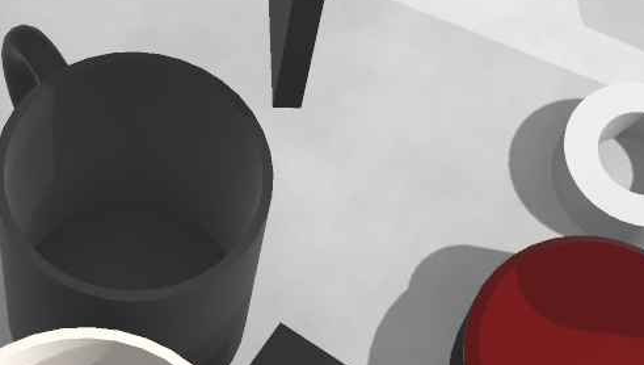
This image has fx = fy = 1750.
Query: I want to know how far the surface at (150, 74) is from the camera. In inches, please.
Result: 20
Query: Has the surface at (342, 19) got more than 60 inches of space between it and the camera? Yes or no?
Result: no
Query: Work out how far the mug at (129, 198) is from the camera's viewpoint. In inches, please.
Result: 23
